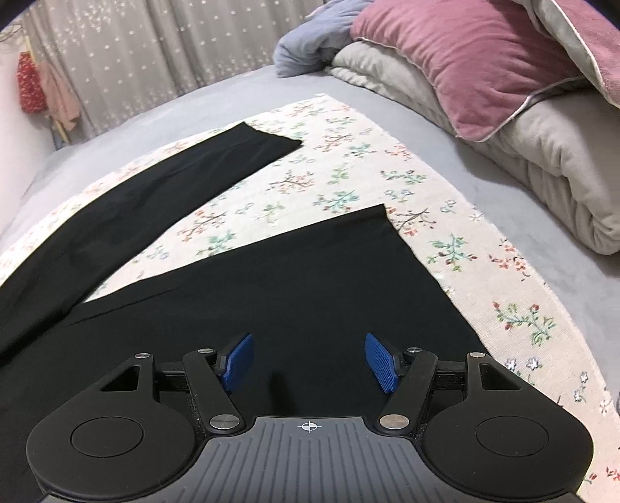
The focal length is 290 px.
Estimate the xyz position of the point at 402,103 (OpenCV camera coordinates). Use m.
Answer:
(0.152, -0.283, 0.437)

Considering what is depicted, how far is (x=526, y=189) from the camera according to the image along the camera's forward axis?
24.8 cm

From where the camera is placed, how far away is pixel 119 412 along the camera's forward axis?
0.168 feet

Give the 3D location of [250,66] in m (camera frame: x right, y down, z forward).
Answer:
(-0.473, -1.471, 1.749)

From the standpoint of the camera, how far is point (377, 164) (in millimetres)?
318

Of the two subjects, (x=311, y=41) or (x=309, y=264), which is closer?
(x=309, y=264)

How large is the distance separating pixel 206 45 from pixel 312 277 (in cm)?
222.1

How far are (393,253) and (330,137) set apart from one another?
0.24 m

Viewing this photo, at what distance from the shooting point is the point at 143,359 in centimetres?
8.1

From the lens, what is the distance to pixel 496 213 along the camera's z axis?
0.23m

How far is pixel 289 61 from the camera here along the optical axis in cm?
74.4

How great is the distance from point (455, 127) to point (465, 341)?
220 mm

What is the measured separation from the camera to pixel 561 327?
0.15 meters

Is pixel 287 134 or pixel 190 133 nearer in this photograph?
pixel 287 134

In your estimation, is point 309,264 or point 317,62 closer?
point 309,264

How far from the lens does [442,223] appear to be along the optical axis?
23.8cm

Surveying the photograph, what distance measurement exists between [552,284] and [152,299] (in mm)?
338

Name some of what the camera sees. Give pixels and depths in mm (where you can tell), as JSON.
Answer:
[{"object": "grey bed", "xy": [575, 289]}, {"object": "floral cloth", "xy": [349, 182], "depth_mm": 303}, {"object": "black pants", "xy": [295, 294], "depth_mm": 214}]
